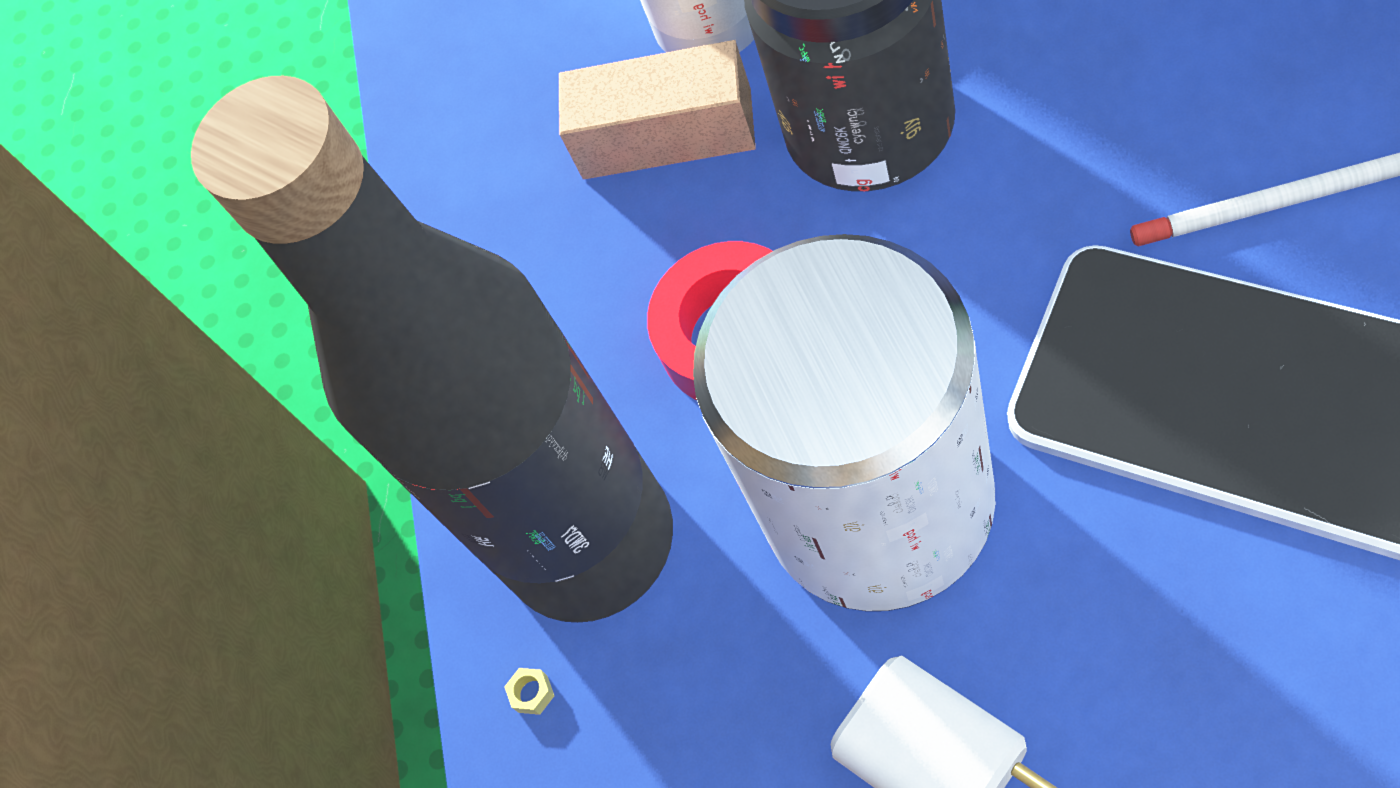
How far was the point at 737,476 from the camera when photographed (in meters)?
0.418

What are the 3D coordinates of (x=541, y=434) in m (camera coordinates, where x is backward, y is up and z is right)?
(-0.397, -0.010, -0.041)

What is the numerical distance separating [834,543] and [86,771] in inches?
18.76

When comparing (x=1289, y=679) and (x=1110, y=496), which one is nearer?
(x=1289, y=679)

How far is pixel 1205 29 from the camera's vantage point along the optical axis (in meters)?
0.545

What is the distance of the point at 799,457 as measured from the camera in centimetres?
38.7

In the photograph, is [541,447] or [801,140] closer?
[541,447]

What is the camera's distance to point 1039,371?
0.493m

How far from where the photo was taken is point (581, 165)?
56.8cm

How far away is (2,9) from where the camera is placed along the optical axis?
159.2 cm

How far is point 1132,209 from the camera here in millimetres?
520

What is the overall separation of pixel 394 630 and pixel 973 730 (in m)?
0.812

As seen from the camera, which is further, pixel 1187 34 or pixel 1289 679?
pixel 1187 34

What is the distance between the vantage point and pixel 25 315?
80.2 centimetres

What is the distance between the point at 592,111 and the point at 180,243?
3.135 feet

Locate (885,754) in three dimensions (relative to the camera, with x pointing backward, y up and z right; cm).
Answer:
(-44.3, -10.4, 5.3)

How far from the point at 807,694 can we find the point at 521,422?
14.4cm
